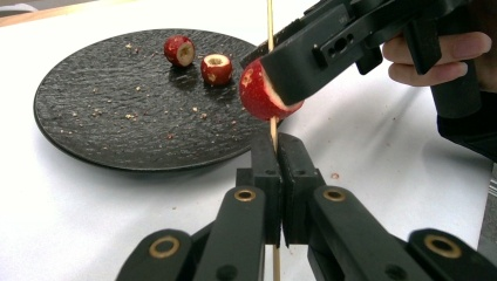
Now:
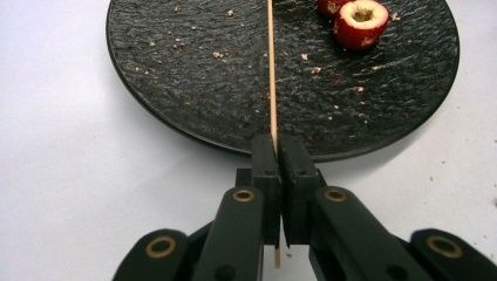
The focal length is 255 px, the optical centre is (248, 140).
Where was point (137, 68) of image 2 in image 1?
[62, 130]
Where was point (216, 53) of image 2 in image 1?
[128, 115]
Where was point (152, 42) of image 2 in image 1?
[75, 113]
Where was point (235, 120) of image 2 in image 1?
[143, 153]
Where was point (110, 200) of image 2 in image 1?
[39, 236]
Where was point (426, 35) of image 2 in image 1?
hidden
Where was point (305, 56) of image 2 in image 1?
[195, 109]
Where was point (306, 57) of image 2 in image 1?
[196, 109]
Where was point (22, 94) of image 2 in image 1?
out of view
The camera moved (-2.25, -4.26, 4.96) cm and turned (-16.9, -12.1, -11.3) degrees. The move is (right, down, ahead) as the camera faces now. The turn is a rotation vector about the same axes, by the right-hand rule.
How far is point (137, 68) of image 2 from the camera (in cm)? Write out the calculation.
Same point in image 1: (62, 130)
Lens distortion: small
Without the rotation = (62, 130) rotated by (16.9, 12.1, 11.3) degrees = (137, 27)
Disparity in y = 27 − 68 = -41 px
Pixels from centre = 27 − 140 = -113 px
Depth = (focal length × move down − pixels from centre × move ahead) / disparity = (255 × (-4.26) − (-113) × 4.96) / (-41) = (-1086.3 − (-560.48)) / (-41) = -525.82 / (-41) = 12.8 cm
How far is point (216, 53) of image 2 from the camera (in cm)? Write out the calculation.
Same point in image 1: (128, 115)
Lens distortion: small
Without the rotation = (128, 115) rotated by (16.9, 12.1, 11.3) degrees = (196, 21)
Disparity in y = 21 − 53 = -32 px
Pixels from centre = 21 − 140 = -119 px
Depth = (focal length × move down − pixels from centre × move ahead) / disparity = (255 × (-4.26) − (-119) × 4.96) / (-32) = (-1086.3 − (-590.24)) / (-32) = -496.06 / (-32) = 15.5 cm
